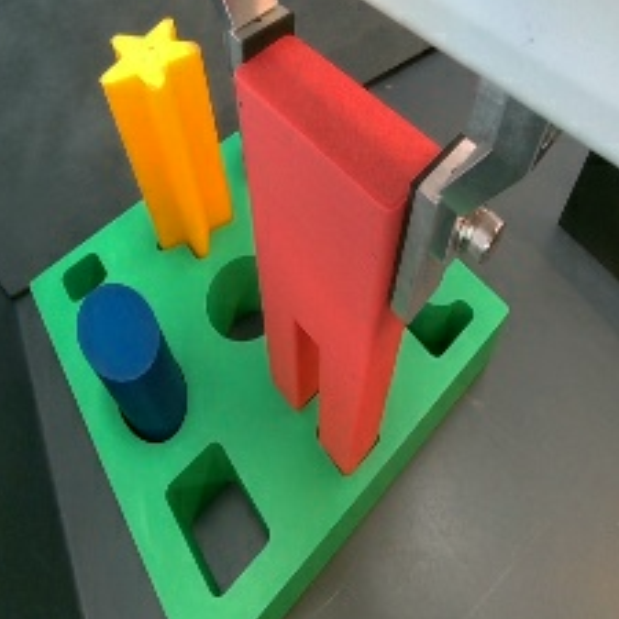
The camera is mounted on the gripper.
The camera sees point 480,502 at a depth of 27 cm.
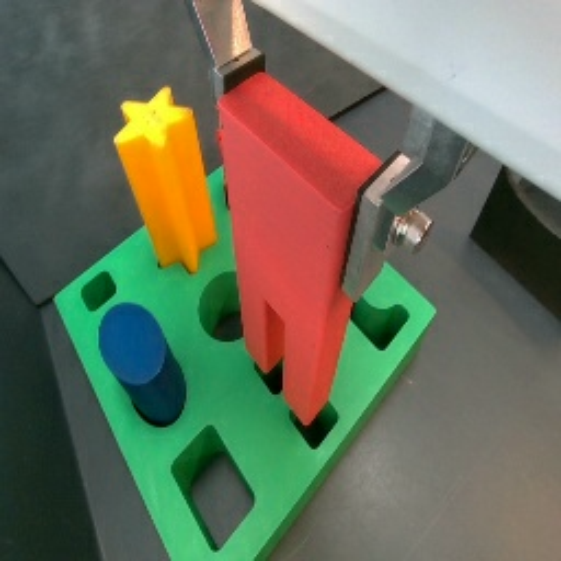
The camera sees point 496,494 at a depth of 26 cm.
